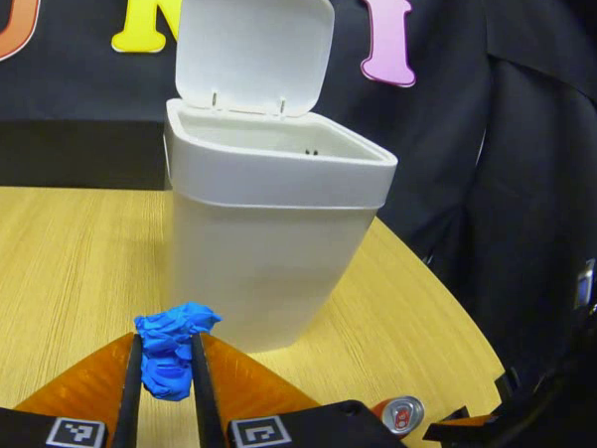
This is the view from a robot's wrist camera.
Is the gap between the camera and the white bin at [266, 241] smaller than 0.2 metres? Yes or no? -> No
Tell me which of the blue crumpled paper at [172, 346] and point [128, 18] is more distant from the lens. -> Point [128, 18]
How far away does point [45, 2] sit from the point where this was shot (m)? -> 0.335 metres
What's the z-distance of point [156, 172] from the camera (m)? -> 0.659 metres
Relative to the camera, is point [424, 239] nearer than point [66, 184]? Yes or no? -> No
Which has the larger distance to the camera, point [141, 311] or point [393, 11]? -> Point [393, 11]
